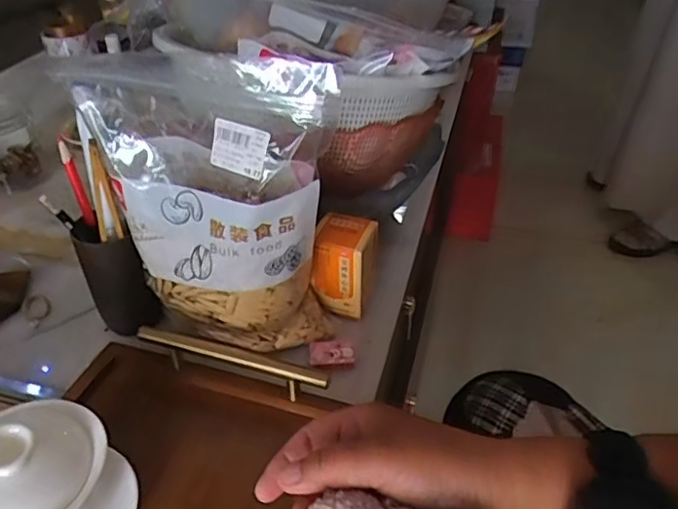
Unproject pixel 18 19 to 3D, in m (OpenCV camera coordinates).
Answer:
(-0.830, -0.610, 1.510)

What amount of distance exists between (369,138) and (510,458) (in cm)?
27.2

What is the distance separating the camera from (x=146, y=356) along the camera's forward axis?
0.455 metres

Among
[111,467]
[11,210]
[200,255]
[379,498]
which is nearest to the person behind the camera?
[379,498]

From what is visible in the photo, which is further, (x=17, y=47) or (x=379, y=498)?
(x=17, y=47)

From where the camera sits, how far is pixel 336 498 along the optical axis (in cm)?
29.7

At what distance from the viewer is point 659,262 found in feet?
4.797

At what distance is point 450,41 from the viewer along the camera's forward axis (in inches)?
17.23

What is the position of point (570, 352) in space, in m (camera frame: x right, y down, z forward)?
(0.599, 0.254, 1.508)

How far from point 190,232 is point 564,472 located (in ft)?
0.894

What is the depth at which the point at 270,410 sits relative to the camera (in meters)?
0.433

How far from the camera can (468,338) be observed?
1.423 m

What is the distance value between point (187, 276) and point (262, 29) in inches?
7.36

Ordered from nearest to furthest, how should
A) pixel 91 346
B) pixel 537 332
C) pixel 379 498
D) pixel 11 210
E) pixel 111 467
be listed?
pixel 379 498 < pixel 111 467 < pixel 91 346 < pixel 11 210 < pixel 537 332

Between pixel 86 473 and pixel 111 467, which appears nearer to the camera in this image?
pixel 86 473

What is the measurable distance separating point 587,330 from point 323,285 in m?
1.159

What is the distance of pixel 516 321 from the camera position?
1409 millimetres

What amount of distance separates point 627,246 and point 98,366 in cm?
136.1

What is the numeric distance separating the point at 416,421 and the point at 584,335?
1.269m

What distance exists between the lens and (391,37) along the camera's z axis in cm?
39.6

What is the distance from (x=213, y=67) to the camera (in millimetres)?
340

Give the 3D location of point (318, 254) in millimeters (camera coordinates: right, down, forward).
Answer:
(-17, 0, 480)

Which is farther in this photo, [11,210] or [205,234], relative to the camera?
[11,210]
